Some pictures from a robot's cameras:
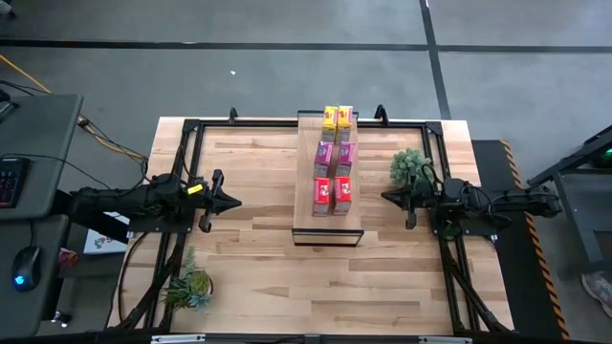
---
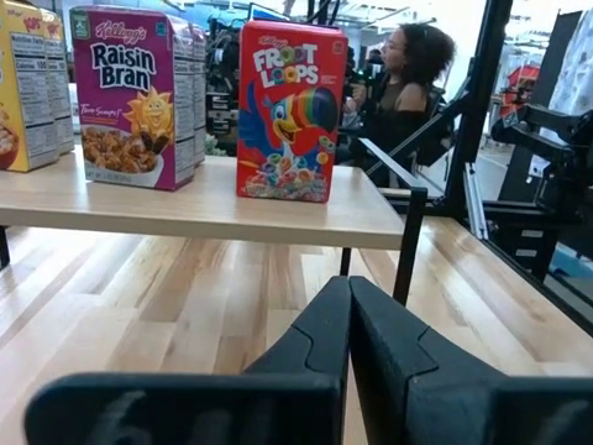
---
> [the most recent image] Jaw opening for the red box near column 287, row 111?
7.3 centimeters.
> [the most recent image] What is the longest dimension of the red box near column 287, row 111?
12.3 centimeters.
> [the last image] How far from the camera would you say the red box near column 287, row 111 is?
28.8 centimeters.
